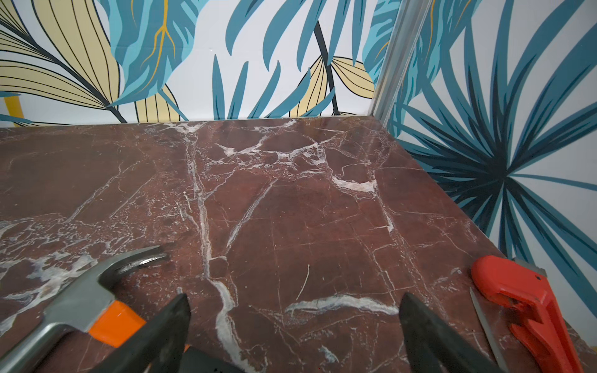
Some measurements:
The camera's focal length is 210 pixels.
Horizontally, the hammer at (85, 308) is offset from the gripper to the left.
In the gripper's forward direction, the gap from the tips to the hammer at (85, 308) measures 3.8 cm.
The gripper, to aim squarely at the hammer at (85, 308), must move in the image down.
